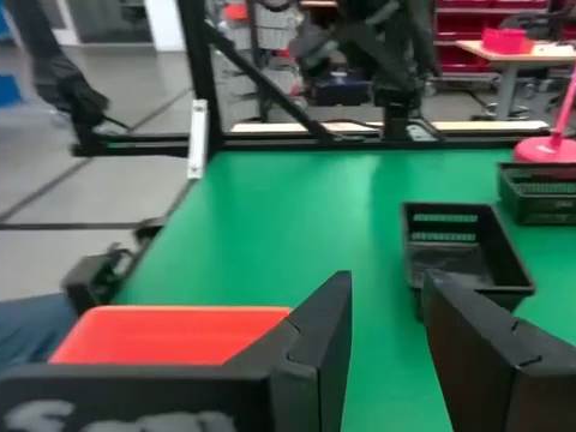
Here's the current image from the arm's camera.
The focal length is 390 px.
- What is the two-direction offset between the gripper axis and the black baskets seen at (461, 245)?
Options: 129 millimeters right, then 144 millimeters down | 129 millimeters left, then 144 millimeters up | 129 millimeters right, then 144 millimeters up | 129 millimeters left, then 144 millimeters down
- 129 millimeters right, then 144 millimeters down
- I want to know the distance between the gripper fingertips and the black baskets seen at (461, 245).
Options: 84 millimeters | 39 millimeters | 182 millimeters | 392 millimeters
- 392 millimeters
